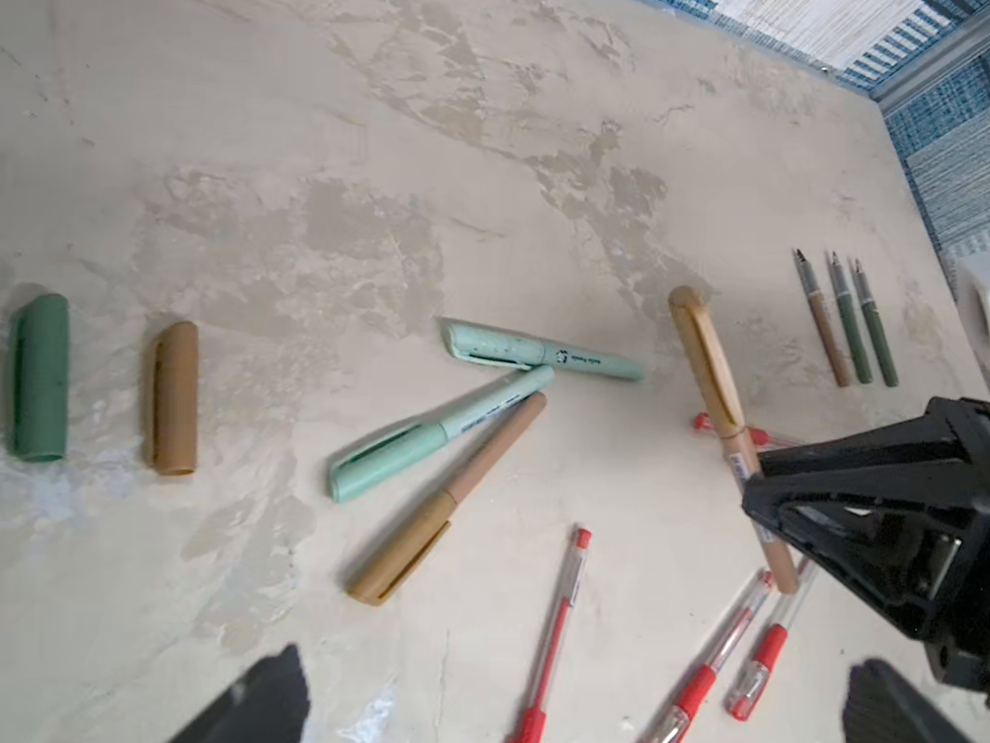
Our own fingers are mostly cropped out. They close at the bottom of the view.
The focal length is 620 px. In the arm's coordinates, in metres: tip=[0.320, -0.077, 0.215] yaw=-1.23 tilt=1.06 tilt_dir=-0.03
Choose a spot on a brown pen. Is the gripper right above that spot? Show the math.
Brown pen: at (413, 540)
Where the gripper would land: (282, 697)
Error right in the image ≈ 0.042 m
Error up in the image ≈ 0.058 m
Image right, in the arm's axes = (cos(yaw), sin(yaw)) = (cos(-1.23), sin(-1.23)) = (0.334, -0.942)
Image up, in the arm's axes = (-sin(yaw), cos(yaw)) = (0.942, 0.334)
Move = error right × image right + error up × image up = 0.042 × (0.334, -0.942) + 0.058 × (0.942, 0.334) = (0.069, -0.020) m
New position = tip + move = (0.320, -0.077) + (0.069, -0.020) = (0.389, -0.097) m
Length of the move = √(0.069² + (-0.020)²) = 0.072 m
Lined up (within 0.02 m)? 0.072 ≥ 0.02, so no
